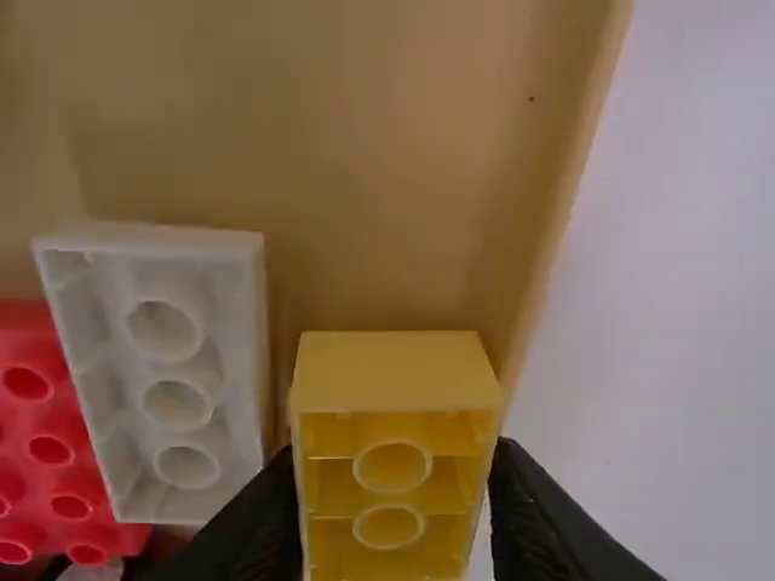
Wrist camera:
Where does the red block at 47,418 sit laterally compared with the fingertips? Left by 6.5 cm
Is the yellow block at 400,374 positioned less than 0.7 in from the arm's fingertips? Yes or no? No
